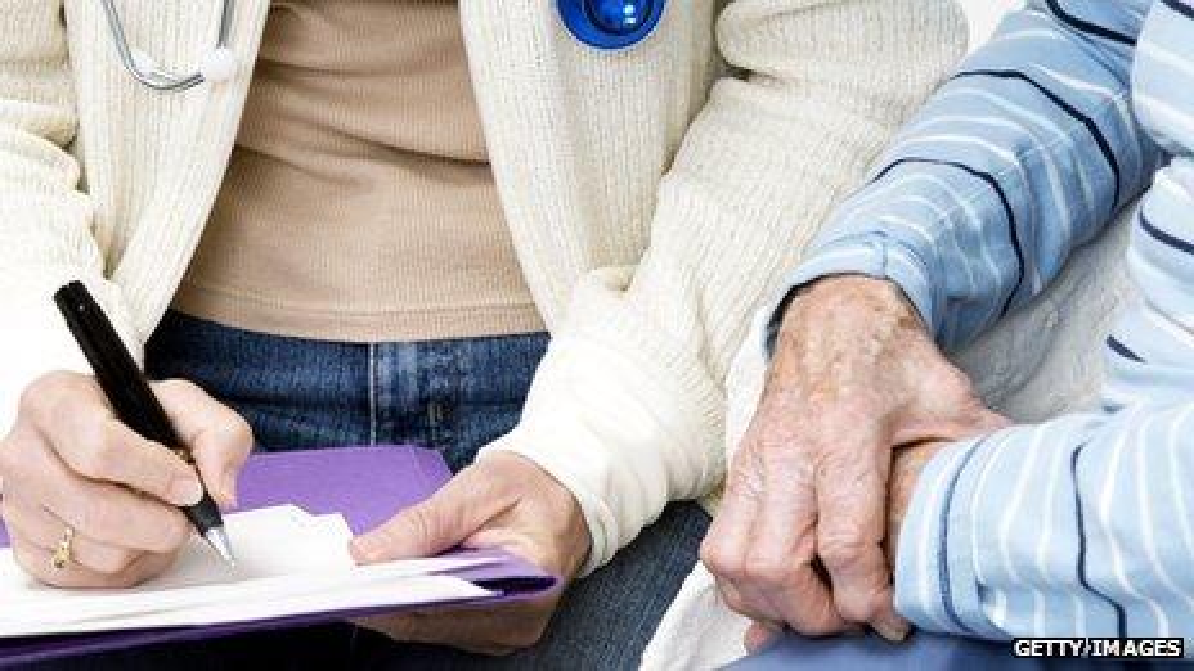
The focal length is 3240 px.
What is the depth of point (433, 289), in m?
1.461
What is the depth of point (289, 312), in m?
1.469
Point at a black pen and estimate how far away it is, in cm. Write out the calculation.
Pixel: (132, 397)
Endpoints: (65, 286), (232, 561)
Size in pixels = √((232 - 65)² + (561 - 286)²) = 322 px
Real size ≈ 12.5 cm
Depth = focal length · real size / size in pixels = 3240 · 12.5 / 322 = 125.8 cm
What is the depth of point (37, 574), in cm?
127.8
